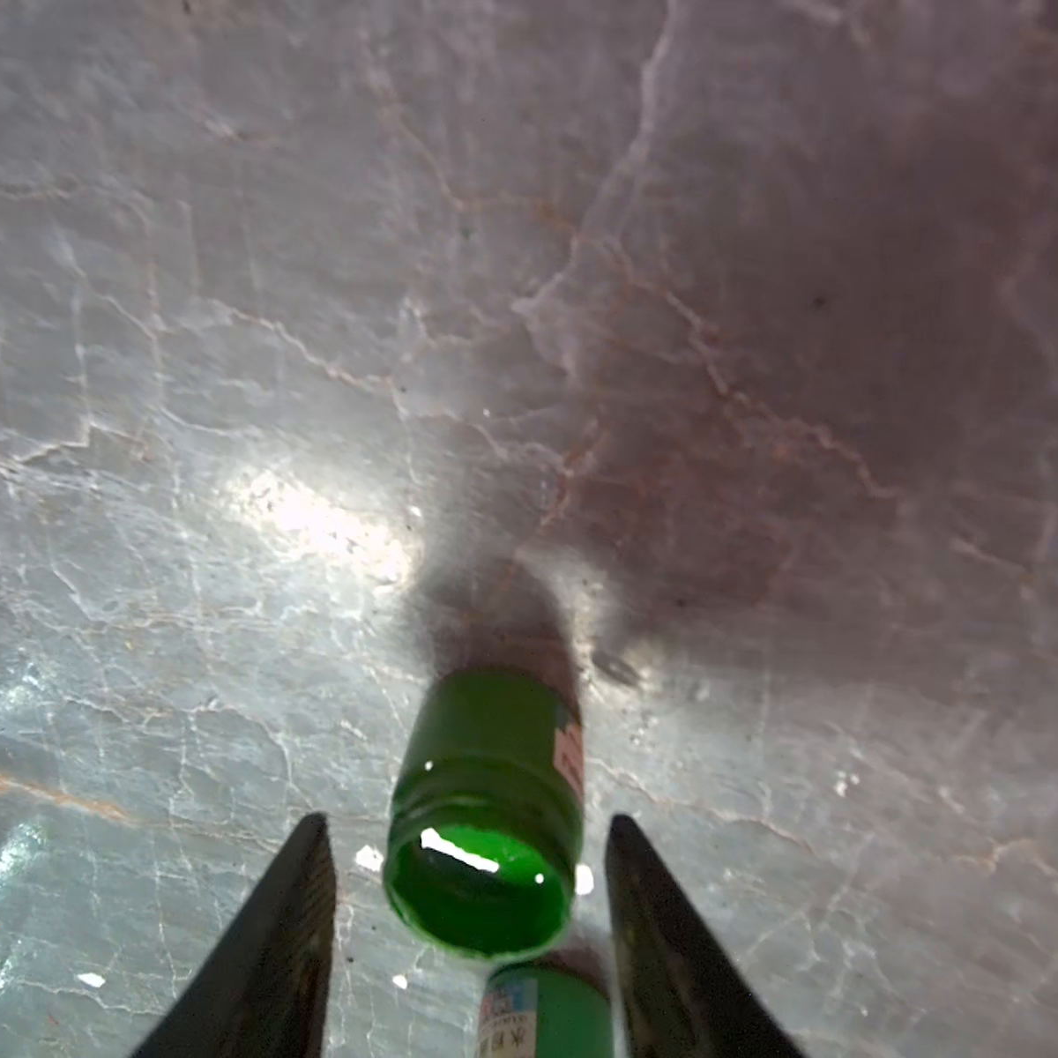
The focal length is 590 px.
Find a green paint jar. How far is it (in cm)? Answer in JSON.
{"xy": [486, 809], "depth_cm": 9.0}
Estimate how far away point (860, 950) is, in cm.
12.9
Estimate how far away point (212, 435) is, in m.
0.10
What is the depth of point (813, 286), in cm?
8.2
